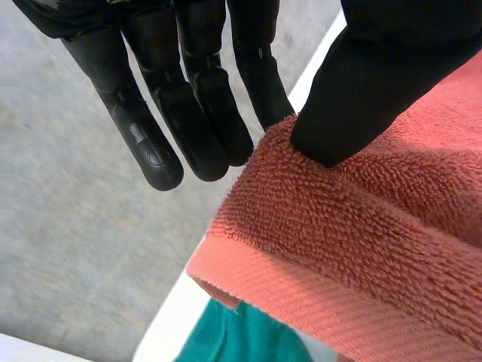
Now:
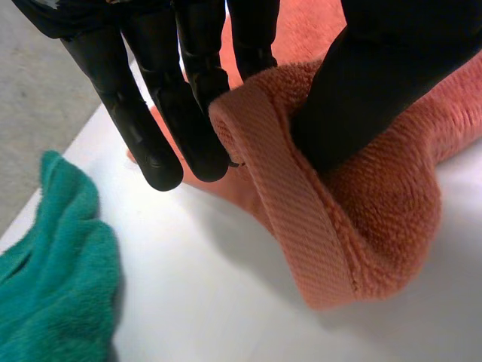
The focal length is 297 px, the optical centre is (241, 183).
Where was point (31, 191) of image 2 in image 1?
[180, 269]
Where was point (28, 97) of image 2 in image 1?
[179, 193]
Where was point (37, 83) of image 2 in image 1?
[186, 180]
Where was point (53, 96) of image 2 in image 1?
[196, 189]
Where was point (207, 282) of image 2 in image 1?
out of view
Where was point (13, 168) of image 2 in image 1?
[168, 251]
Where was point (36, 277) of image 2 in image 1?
out of view
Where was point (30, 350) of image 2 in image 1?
out of view
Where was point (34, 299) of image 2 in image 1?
out of view
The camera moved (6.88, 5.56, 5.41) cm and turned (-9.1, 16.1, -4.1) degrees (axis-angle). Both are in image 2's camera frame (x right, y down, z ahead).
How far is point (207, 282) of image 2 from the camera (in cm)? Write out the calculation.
Same point in image 1: out of view, so can't triangulate
Depth by eye: about 15.9 cm
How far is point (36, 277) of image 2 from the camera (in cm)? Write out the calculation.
Same point in image 1: out of view, so can't triangulate
Depth by eye: about 22.8 cm
